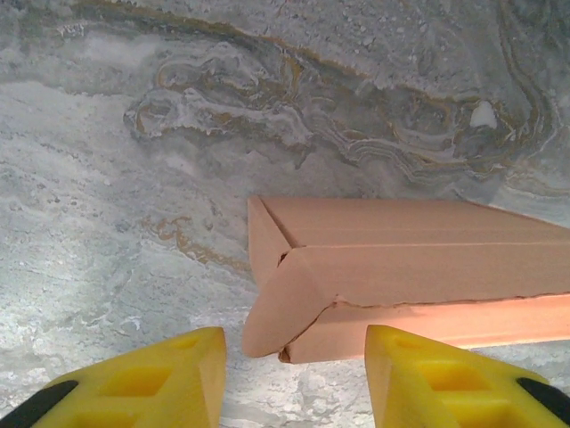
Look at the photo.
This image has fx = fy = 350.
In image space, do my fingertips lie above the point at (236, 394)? Yes.
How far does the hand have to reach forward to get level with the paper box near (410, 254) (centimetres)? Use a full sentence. Projected onto the approach axis, the distance from the fingertips to the paper box near (410, 254) comes to 4.4 centimetres.
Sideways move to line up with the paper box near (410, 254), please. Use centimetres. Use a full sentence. The side offset from the fingertips to the paper box near (410, 254) works out to 4.4 centimetres right.
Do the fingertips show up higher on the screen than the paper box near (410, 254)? No.
